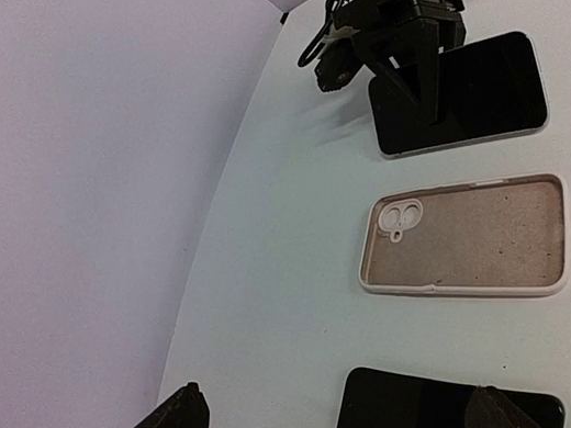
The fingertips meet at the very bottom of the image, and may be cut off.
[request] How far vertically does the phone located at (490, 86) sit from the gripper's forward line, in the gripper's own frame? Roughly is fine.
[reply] 7 cm up
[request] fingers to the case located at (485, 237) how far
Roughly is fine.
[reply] 17 cm
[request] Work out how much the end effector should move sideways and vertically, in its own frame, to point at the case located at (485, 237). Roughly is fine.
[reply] 9 cm right, 2 cm down
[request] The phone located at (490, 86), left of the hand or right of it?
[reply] right
